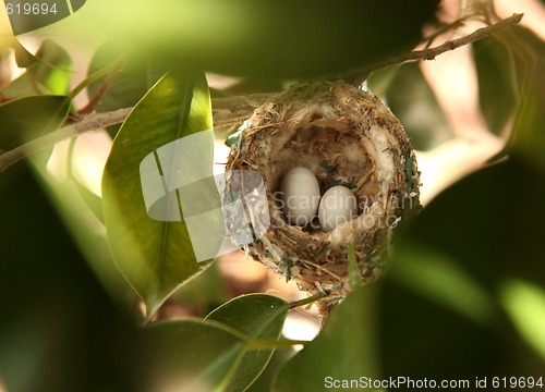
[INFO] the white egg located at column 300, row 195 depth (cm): 21.3
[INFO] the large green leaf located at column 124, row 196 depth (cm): 16.7
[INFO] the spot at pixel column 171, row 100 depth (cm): 17.3
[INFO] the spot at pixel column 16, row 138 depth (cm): 18.3
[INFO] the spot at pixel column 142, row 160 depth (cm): 16.9
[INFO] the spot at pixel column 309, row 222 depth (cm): 21.0
